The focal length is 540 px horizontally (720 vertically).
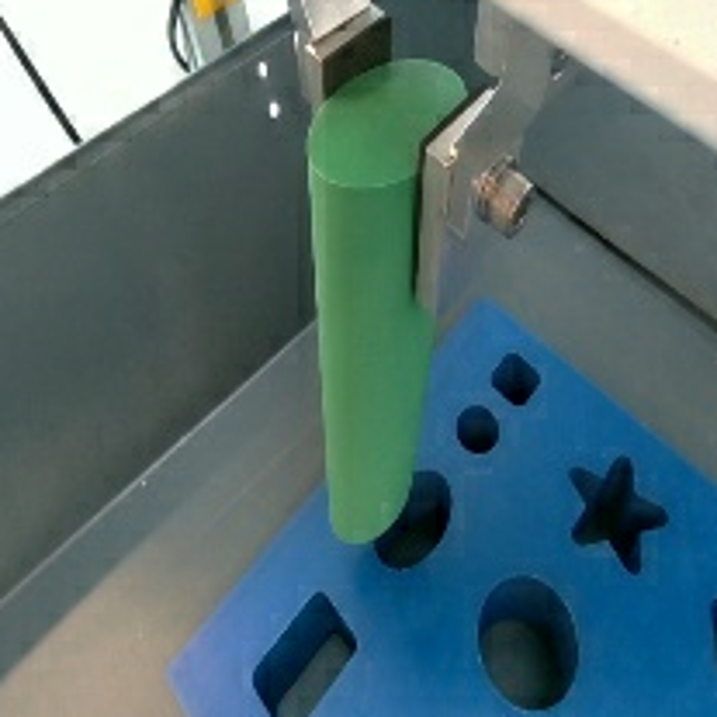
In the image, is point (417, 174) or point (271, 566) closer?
point (417, 174)

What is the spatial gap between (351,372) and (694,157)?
12.64 inches

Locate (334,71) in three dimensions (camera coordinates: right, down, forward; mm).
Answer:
(-6, -52, 128)

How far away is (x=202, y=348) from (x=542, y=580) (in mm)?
230

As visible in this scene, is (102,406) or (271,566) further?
(102,406)

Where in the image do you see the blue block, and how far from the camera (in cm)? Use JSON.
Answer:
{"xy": [684, 535], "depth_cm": 24.9}

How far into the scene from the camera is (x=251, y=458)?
354mm

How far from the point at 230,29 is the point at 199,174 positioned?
9.3 cm

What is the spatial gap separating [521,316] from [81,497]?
0.30 meters

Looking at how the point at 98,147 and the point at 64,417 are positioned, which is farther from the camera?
the point at 64,417

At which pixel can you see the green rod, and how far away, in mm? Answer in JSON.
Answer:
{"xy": [372, 310], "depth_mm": 143}

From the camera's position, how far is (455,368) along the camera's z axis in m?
0.31

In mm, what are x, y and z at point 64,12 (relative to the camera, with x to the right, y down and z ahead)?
(-178, -157, 322)

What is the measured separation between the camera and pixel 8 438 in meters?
0.30

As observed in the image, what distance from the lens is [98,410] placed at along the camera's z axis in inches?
12.90

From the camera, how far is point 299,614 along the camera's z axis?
256mm

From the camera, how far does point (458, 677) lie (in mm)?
233

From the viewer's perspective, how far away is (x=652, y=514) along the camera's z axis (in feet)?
0.85

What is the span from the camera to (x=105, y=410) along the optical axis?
1.085ft
